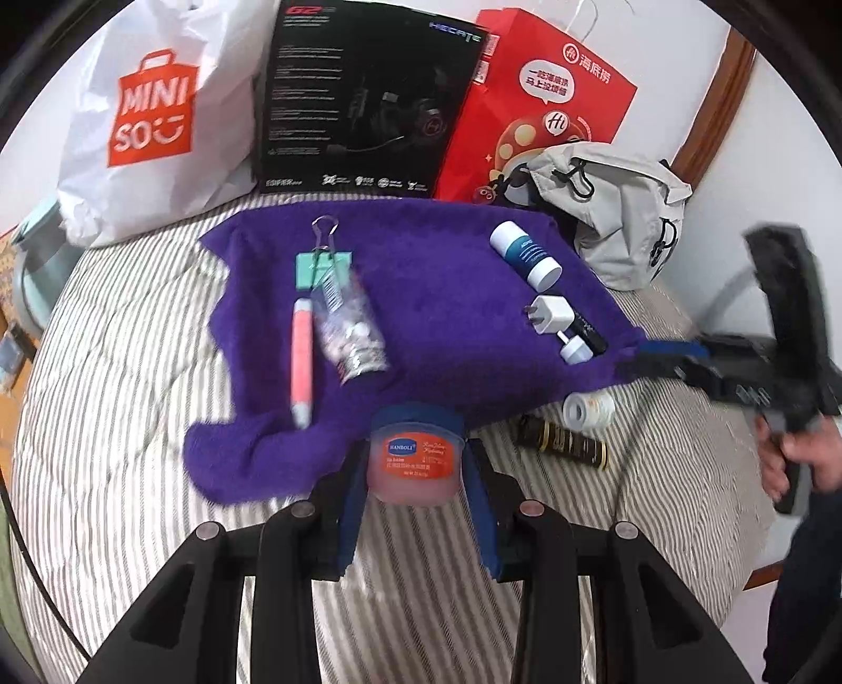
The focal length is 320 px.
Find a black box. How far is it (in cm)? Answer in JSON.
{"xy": [329, 96], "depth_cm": 22.7}
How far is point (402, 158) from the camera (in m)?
0.31
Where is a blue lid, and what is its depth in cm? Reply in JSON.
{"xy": [431, 414], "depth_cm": 11.6}
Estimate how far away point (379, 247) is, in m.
0.28
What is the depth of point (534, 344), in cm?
25.6
